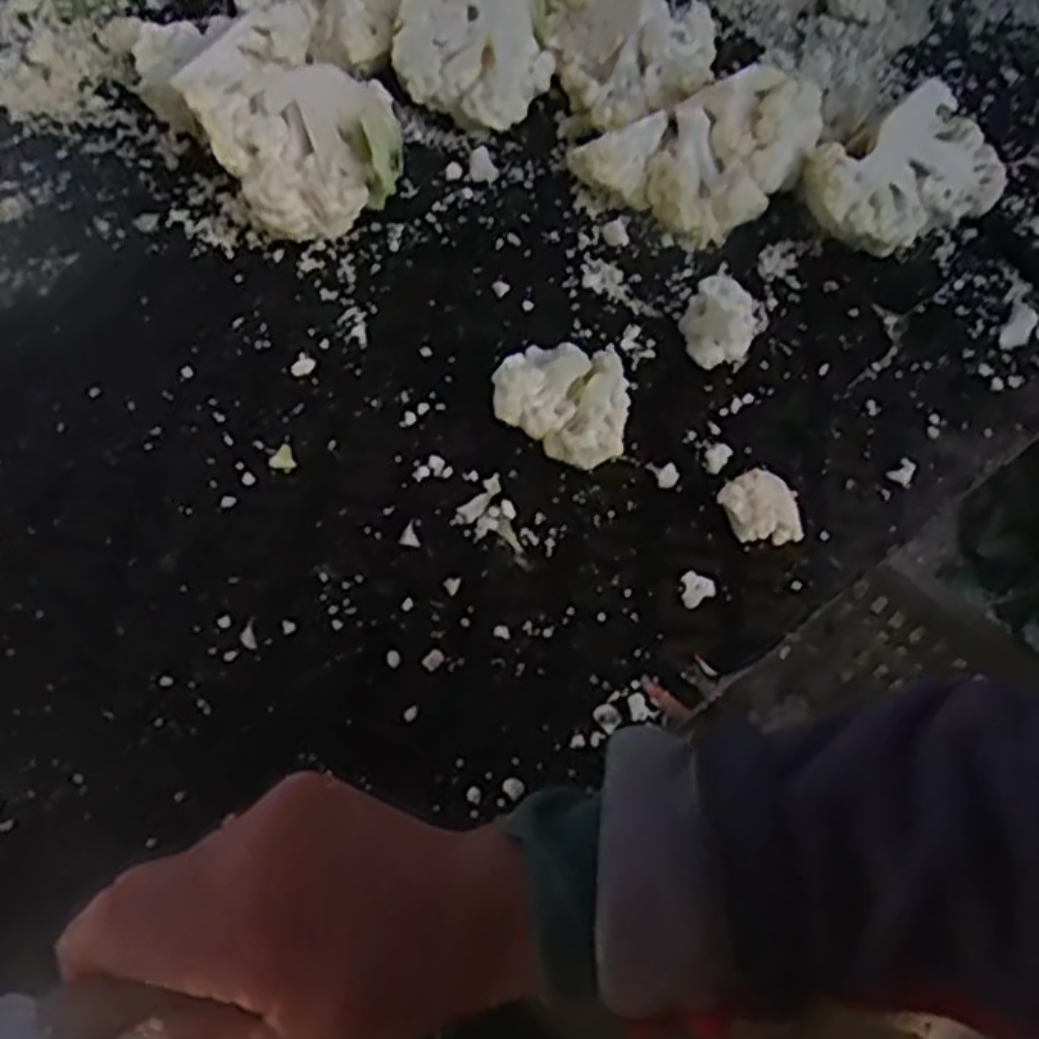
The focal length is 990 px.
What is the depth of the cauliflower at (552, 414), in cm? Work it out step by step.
Endpoints: (492, 404), (630, 404)
Real size ≈ 7.9 cm
Size in the image = 630 - 492 = 138 px
Depth = focal length * real size / size in the image = 990 * 7.9 / 138 = 56.7 cm
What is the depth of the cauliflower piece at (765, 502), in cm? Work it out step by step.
Endpoints: (717, 503), (797, 503)
Real size ≈ 4.5 cm
Size in the image = 797 - 717 = 80 px
Depth = focal length * real size / size in the image = 990 * 4.5 / 80 = 55.7 cm
